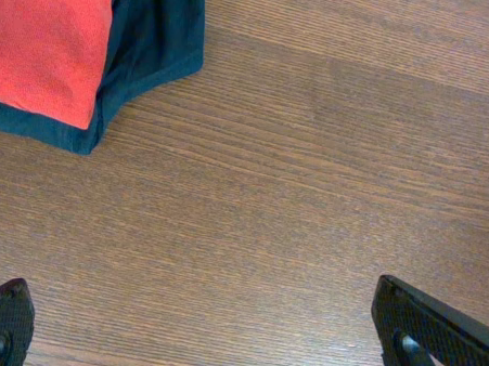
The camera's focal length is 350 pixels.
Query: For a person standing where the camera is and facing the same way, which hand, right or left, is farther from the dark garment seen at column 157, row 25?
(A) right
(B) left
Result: (A) right
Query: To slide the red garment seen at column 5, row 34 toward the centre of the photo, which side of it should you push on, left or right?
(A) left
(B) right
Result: (A) left
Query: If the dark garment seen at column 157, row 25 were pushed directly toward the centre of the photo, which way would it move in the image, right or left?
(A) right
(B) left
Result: (A) right
